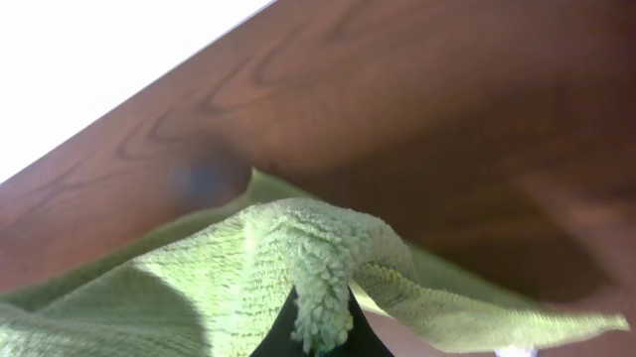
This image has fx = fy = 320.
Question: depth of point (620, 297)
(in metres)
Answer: about 0.181 metres

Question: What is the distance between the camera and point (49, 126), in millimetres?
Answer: about 613 millimetres

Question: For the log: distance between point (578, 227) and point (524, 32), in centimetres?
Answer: about 15.0 centimetres

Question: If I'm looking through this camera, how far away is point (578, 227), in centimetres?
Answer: about 19.8 centimetres

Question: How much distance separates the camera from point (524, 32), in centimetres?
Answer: about 24.5 centimetres

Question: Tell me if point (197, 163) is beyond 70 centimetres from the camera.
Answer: no

